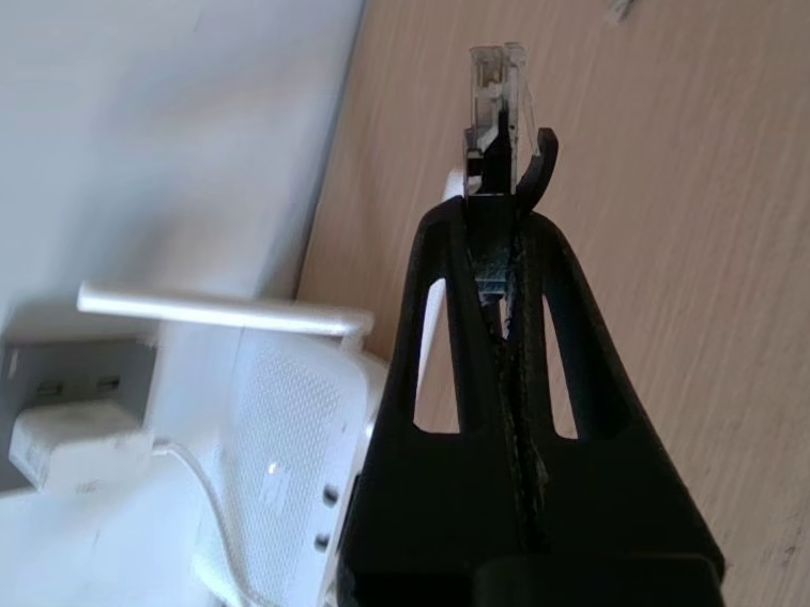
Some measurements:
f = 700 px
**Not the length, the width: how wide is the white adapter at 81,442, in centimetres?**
It's about 5 centimetres across.

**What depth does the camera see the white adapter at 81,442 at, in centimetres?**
The white adapter at 81,442 sits about 37 centimetres away.

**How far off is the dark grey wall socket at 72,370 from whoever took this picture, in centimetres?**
39 centimetres or so.

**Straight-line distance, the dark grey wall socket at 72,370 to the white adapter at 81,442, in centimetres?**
Looks like 4 centimetres.

